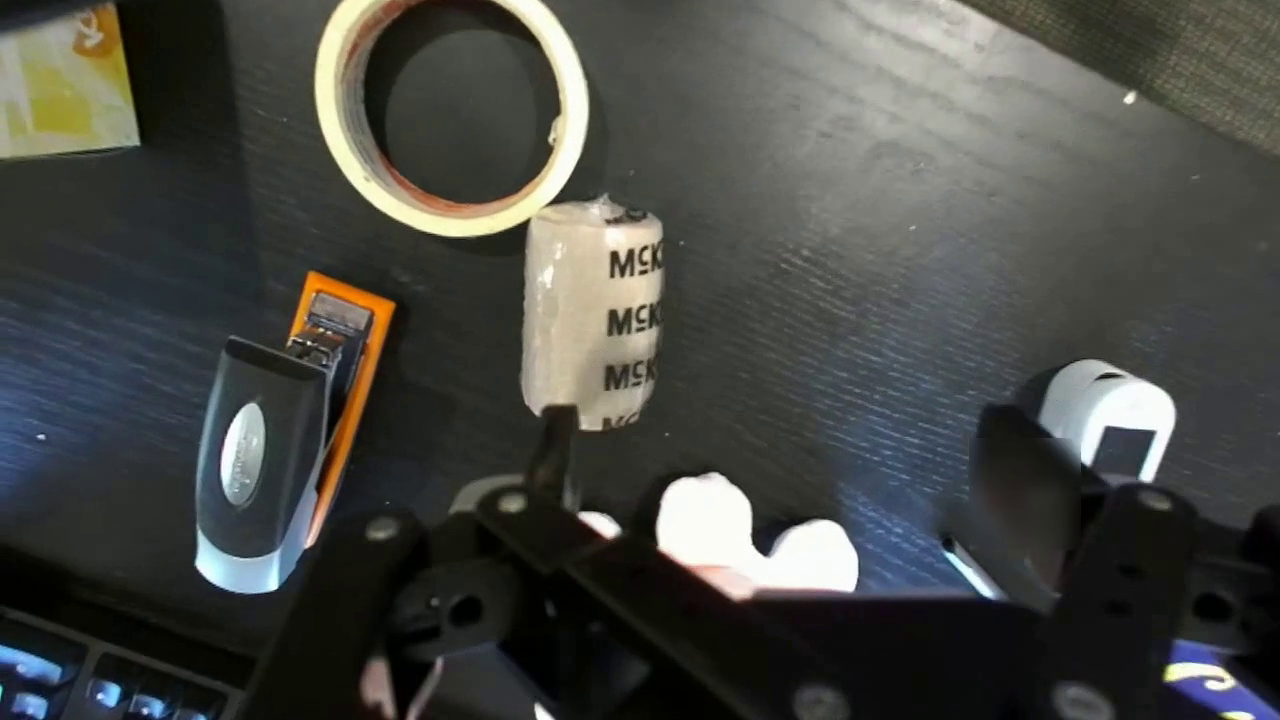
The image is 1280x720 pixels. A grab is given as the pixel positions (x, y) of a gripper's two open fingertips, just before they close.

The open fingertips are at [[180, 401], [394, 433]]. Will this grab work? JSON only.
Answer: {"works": true}

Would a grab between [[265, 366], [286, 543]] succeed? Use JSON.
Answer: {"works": false, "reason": "too_narrow"}

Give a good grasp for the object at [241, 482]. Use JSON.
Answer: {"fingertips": [[198, 435], [349, 482]]}

